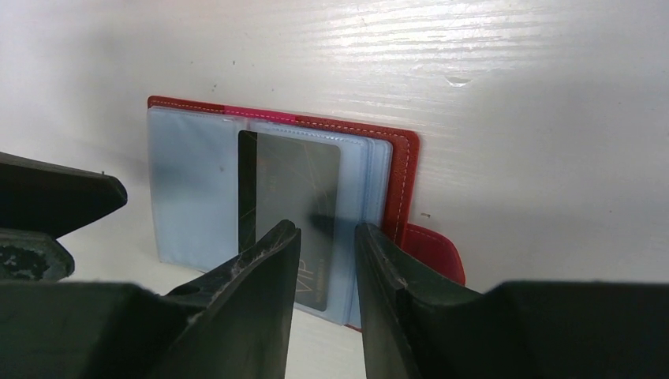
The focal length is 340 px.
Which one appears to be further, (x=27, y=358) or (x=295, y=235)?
(x=295, y=235)

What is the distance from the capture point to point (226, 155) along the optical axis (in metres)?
0.18

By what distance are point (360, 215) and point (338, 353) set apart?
9.1 cm

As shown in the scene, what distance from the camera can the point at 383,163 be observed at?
0.15 meters

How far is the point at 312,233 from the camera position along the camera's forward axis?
0.551ft

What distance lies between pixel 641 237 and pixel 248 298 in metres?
0.14

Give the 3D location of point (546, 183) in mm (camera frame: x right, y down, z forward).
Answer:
(81, -2, 128)

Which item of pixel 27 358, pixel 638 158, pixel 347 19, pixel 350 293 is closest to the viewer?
pixel 27 358

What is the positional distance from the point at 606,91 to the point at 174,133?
20.2 cm

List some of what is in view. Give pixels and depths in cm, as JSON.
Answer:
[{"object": "dark credit card", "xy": [288, 185], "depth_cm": 16.8}]

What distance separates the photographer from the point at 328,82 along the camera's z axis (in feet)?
0.51

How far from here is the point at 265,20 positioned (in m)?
0.16

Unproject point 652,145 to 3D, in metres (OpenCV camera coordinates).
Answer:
(0.107, -0.014, 0.112)

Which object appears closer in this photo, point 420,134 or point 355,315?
point 420,134

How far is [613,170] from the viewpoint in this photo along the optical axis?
11.8 cm

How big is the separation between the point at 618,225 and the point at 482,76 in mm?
73

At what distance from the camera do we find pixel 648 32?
10.6 centimetres

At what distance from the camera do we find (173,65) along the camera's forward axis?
191 mm
